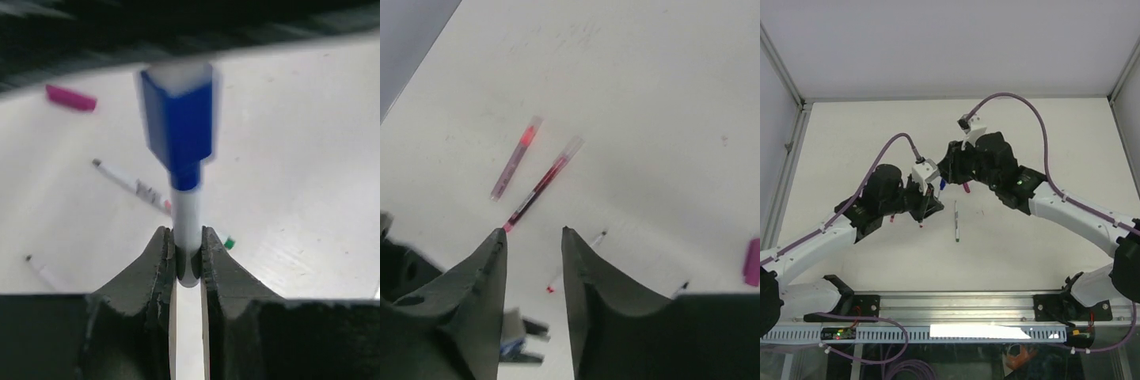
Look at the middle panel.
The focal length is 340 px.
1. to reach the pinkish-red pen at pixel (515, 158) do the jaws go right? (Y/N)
N.
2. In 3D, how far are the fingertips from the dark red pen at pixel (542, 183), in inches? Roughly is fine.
It measures 10 inches.
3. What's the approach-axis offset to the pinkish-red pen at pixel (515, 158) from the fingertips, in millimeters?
It's 223 millimeters.
